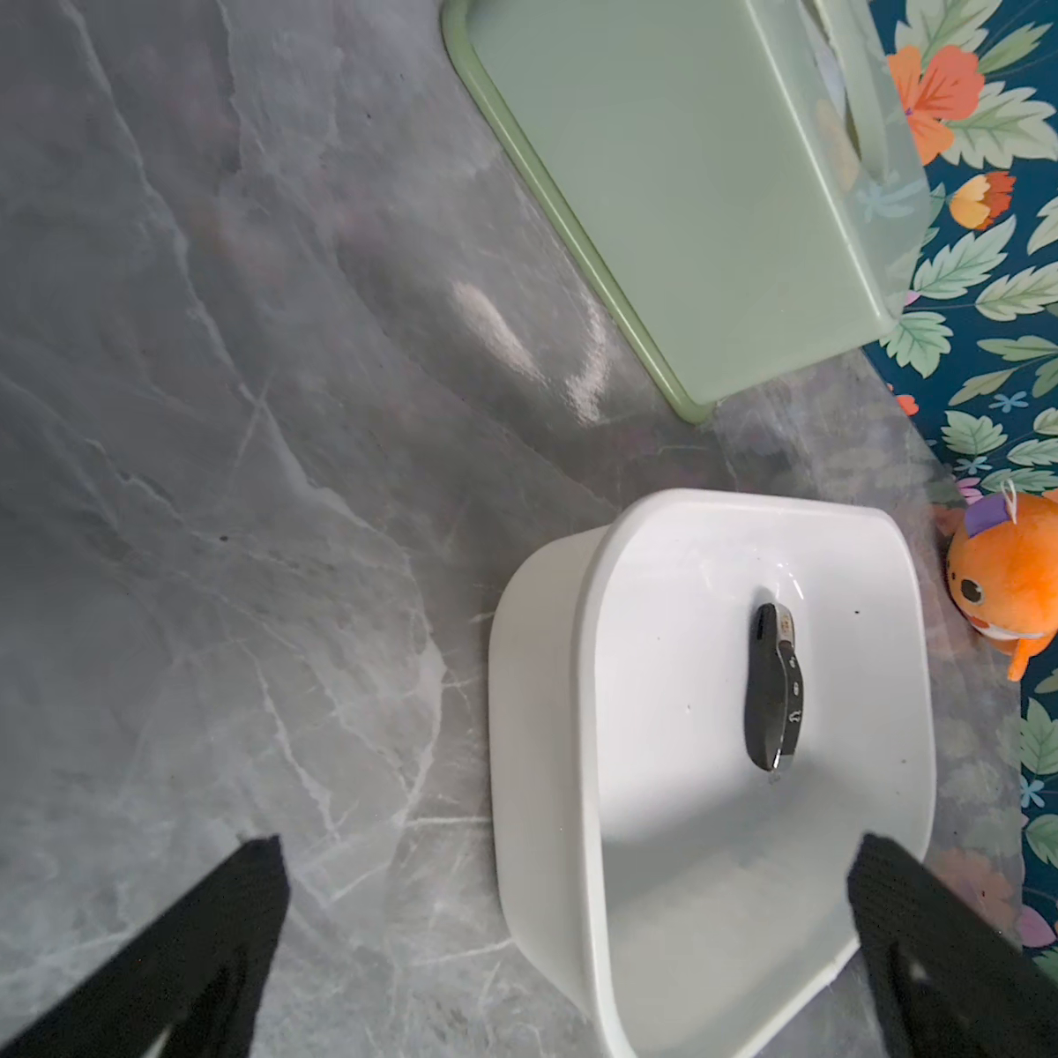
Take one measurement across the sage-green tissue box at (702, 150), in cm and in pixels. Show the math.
Actual size ≈ 15.1 cm
Endpoints: (551, 221), (886, 66)
Apparent size = √((886 − 551)² + (221 − 66)²) = 369 px
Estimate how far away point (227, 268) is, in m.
0.16
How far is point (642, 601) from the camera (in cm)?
25.8
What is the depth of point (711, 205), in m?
0.22
